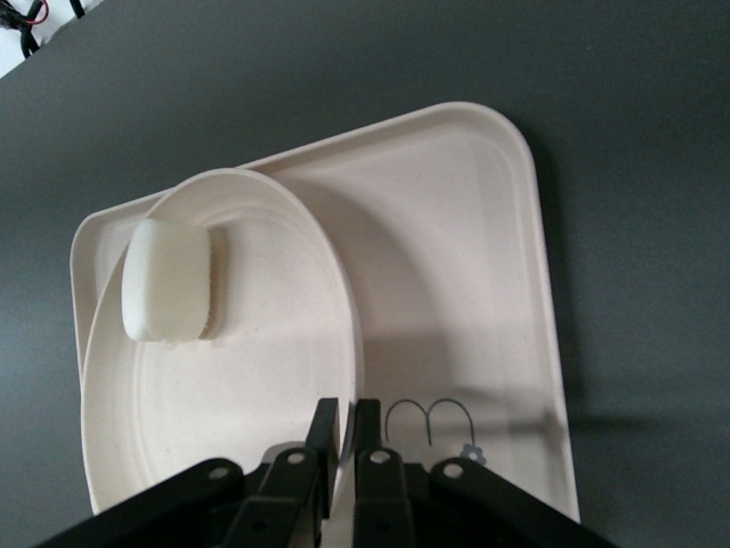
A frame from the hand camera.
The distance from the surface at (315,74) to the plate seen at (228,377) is 6.0 in.
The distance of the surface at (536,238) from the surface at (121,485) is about 8.7 in.
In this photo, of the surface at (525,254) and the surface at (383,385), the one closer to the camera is the surface at (525,254).
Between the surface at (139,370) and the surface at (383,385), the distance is 4.8 in.
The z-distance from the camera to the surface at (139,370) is 8.6 in.
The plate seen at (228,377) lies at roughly 7.9 in from the camera.
